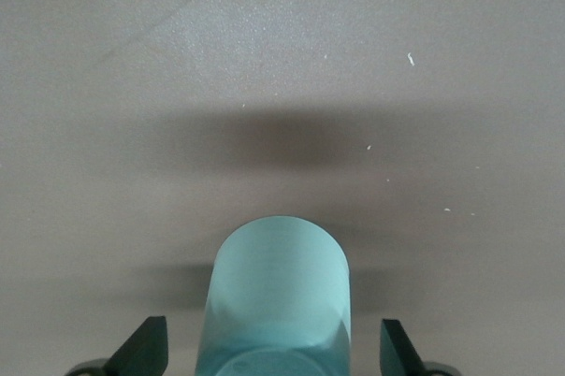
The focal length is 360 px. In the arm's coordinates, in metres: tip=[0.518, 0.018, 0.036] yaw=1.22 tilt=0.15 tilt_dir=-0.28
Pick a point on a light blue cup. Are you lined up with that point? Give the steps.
Light blue cup: pixel (273, 358)
Where the gripper would land: (277, 327)
Gap right in the image ≈ 0.001 m
Gap up in the image ≈ 0.018 m (measured in the arm's xy plane; from this camera angle, the point appears below the landing spot)
Image right, in the arm's axes = (cos(yaw), sin(yaw)) = (cos(1.22), sin(1.22)) = (0.344, 0.939)
Image up, in the arm's axes = (-sin(yaw), cos(yaw)) = (-0.939, 0.344)
Move = gap right · image right + gap up · image up = 0.001 · (0.344, 0.939) + 0.018 · (-0.939, 0.344) = (-0.017, 0.007) m
Goal = tip + move = (0.518, 0.018) + (-0.017, 0.007) = (0.501, 0.025) m
Distance to move = √((-0.017)² + 0.007²) = 0.018 m
Lined up (within 0.02 m)? 0.018 < 0.02, so yes
